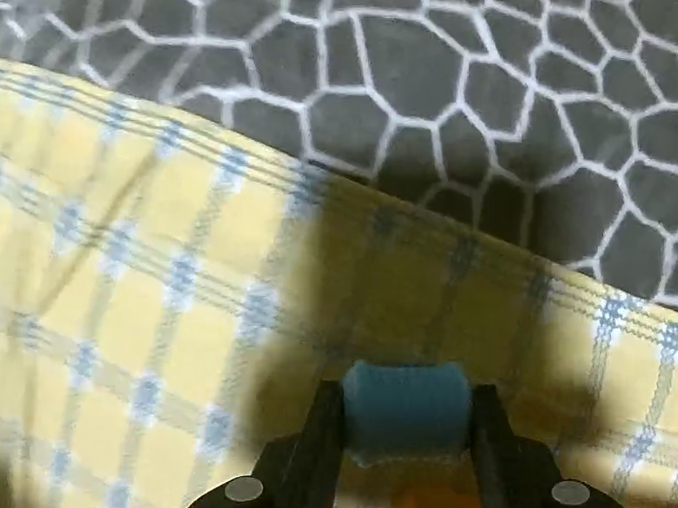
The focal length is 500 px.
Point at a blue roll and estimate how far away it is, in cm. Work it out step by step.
Location: (407, 408)
Opposite edges: (343, 413), (470, 413)
Apparent size = 470 - 343 = 127 px
Real size: about 2.9 cm
Depth = focal length * real size / apparent size = 500 * 2.9 / 127 = 11.4 cm
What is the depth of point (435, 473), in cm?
16.5
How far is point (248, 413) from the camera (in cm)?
16.3
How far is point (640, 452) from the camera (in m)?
0.169
